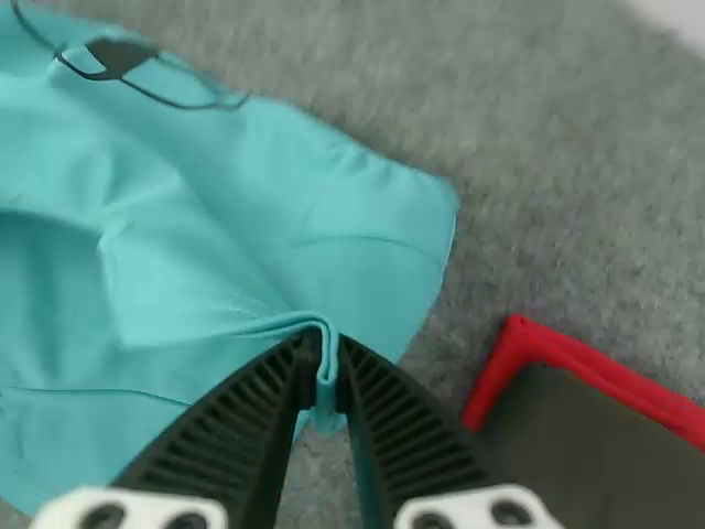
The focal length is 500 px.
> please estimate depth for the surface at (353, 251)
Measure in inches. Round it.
10
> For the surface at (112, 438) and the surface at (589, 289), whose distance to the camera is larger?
surface at (589, 289)
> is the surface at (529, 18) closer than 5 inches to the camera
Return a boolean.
false
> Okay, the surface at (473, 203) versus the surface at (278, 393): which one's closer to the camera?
surface at (278, 393)
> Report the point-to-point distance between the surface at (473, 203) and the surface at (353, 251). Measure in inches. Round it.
3
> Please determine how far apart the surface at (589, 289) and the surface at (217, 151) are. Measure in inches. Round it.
9
